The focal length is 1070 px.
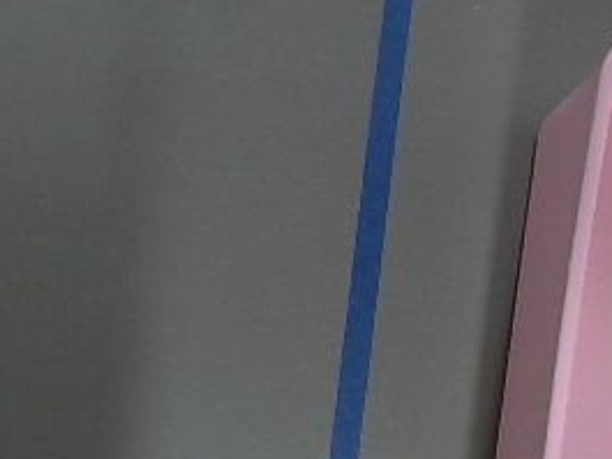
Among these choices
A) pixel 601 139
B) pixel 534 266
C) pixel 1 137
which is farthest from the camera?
pixel 1 137

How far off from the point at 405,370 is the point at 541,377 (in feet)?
0.284

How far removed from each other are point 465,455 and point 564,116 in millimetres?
128

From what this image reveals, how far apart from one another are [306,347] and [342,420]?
0.096ft

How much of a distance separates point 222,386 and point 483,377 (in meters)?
0.093

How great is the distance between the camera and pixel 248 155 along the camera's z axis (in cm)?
37.7

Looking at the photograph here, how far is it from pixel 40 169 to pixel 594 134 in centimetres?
19.4

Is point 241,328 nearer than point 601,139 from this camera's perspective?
No

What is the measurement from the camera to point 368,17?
37.7 centimetres

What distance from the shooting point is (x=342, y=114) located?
37.8 centimetres

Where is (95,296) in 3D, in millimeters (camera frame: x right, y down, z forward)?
(-73, 23, 377)

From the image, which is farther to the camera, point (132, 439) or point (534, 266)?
point (132, 439)

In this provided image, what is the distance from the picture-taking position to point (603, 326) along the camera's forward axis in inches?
14.89

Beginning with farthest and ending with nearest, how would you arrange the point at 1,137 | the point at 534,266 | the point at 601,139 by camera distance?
the point at 1,137, the point at 534,266, the point at 601,139

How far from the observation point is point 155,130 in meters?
0.376

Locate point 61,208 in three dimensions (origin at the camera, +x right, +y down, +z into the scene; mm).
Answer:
(-85, -7, 376)

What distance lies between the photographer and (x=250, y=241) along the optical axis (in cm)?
37.8

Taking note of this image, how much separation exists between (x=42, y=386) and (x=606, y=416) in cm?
19.8

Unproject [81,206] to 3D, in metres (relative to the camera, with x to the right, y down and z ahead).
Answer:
(-0.078, -0.008, 0.376)

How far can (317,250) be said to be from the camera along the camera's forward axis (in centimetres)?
37.8

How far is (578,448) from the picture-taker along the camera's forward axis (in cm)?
37.8

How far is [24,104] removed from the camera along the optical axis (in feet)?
1.229
